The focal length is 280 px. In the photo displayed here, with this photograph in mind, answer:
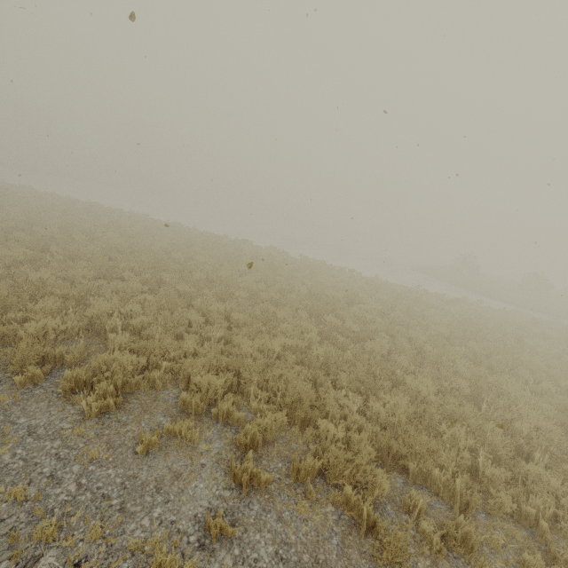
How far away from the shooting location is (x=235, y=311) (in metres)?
8.83

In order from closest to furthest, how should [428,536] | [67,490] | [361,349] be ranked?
[67,490] < [428,536] < [361,349]

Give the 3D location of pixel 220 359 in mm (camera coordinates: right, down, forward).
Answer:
(-1388, 1659, 6211)

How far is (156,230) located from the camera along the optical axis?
816 inches

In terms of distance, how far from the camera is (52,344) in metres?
5.81

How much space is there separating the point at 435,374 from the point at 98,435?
25.7ft

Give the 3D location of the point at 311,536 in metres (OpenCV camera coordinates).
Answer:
(0.33, 2.97, 3.34)

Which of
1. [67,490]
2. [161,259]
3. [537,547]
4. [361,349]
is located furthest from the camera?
[161,259]

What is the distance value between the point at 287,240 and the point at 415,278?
14.1 meters

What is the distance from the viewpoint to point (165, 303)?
8281 millimetres

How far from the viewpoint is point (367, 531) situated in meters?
3.53

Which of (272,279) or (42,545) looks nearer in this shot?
(42,545)

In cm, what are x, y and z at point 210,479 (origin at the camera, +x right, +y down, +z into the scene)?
(-97, 259, 375)

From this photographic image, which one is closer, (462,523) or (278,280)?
(462,523)

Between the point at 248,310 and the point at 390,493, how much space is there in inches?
249

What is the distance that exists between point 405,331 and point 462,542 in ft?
22.9

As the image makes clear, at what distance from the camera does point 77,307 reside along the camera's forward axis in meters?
7.14

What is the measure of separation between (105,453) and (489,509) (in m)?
5.59

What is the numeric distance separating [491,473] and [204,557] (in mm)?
4512

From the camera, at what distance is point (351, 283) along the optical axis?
15703mm

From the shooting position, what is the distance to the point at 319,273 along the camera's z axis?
16062mm

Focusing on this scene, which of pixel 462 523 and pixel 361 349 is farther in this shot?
pixel 361 349
